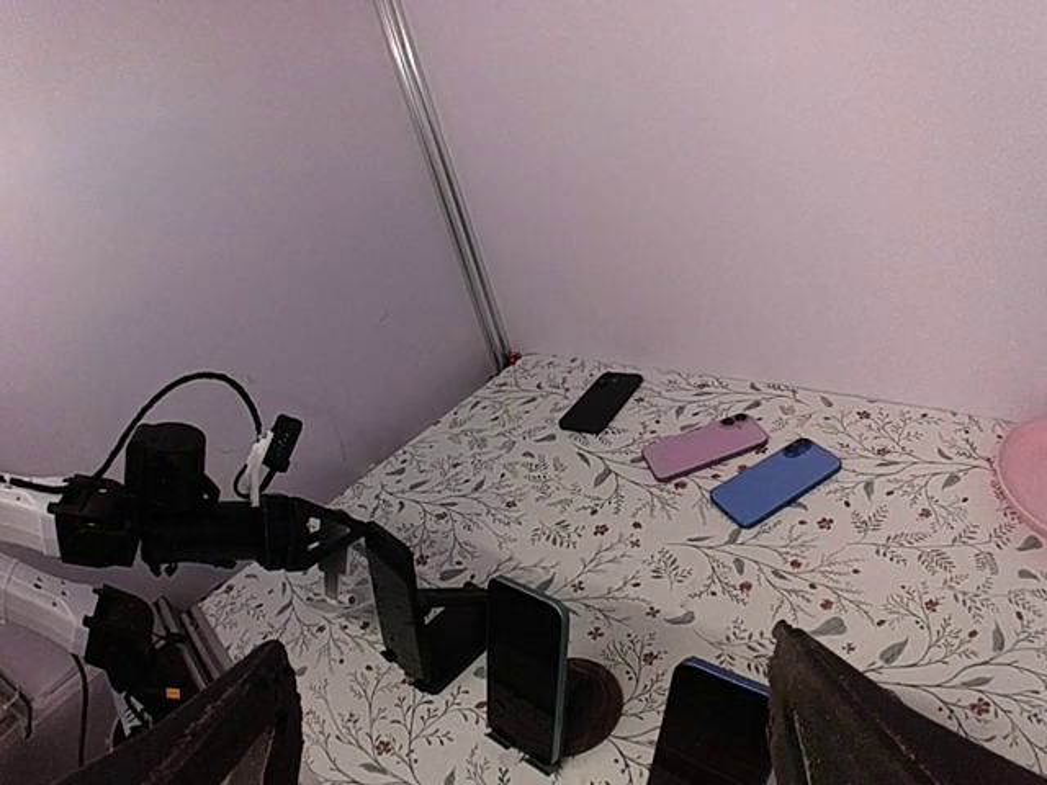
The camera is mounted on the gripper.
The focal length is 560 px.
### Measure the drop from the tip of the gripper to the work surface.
The tips are 32.5 cm up.

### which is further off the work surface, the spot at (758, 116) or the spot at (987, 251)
The spot at (758, 116) is higher.

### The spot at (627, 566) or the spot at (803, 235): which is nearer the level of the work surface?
The spot at (627, 566) is lower.

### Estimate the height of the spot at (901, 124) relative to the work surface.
It's 33.9 cm up.

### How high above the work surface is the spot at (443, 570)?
It's 0.0 cm up.

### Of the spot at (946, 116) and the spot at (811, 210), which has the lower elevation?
The spot at (811, 210) is lower.

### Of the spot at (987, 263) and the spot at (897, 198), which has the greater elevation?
The spot at (897, 198) is higher.

